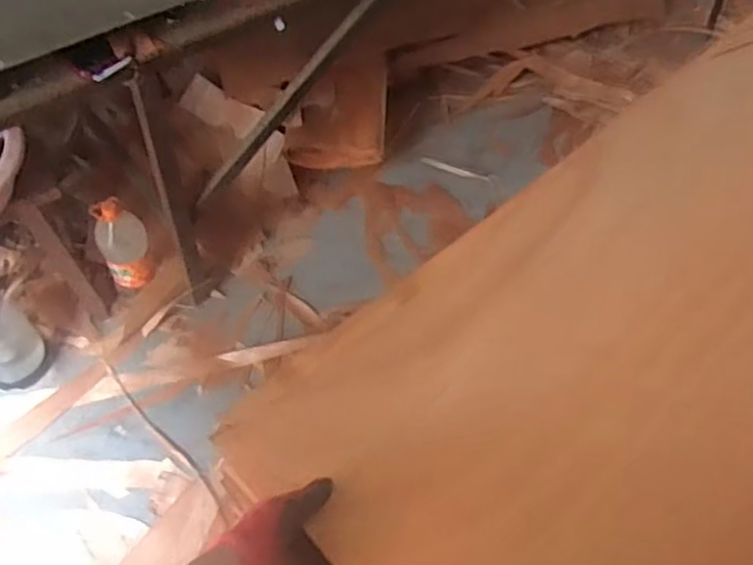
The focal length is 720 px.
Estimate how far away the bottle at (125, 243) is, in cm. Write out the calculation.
Edge pixels: (103, 200), (144, 285)
Actual size ≈ 19.8 cm
Apparent size = √((144 - 103)² + (285 - 200)²) = 94 px
Distance = focal length · actual size / apparent size = 720 · 19.8 / 94 = 151.7 cm
